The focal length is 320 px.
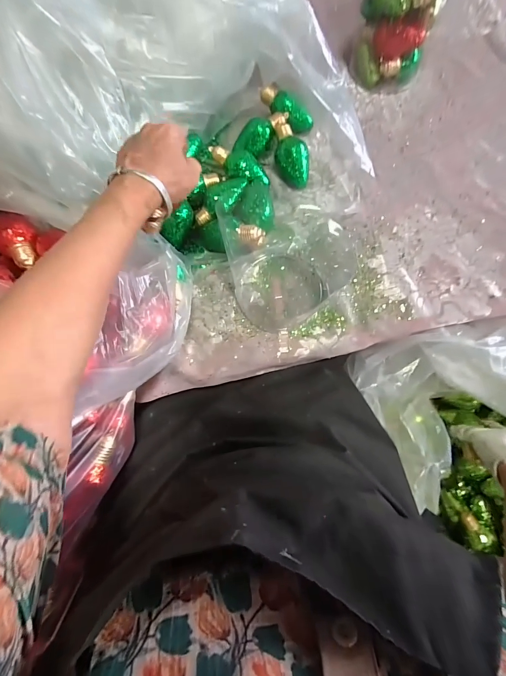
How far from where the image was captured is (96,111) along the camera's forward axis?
1.135 feet

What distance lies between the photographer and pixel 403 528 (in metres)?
0.20

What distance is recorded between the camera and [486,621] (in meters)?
0.16

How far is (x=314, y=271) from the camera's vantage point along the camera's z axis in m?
0.48

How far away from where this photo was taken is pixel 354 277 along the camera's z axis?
47.3cm

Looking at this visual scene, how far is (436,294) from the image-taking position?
1.513 feet

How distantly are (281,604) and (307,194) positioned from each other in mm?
521

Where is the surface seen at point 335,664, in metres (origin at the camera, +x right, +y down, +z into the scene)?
(0.038, 0.151, 0.149)

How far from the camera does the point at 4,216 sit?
1.398 ft

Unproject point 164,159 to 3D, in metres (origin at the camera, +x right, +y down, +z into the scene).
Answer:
(-0.083, -0.167, 0.301)

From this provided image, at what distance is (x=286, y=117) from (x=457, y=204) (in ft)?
1.00

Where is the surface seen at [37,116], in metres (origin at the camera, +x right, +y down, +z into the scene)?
(-0.233, -0.239, 0.346)

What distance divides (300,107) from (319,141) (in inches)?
2.39

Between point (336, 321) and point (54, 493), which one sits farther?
point (336, 321)

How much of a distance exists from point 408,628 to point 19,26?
21.05 inches

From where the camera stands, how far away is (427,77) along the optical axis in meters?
0.58

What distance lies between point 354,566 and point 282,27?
0.57 metres

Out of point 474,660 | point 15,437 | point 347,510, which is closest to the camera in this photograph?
point 474,660

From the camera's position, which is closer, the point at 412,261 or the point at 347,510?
the point at 347,510

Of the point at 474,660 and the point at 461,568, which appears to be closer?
the point at 474,660

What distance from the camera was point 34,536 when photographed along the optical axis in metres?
0.16

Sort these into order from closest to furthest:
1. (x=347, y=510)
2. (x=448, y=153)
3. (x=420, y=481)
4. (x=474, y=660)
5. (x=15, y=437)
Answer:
(x=474, y=660) → (x=15, y=437) → (x=347, y=510) → (x=420, y=481) → (x=448, y=153)

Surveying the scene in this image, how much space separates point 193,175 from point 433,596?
374 mm
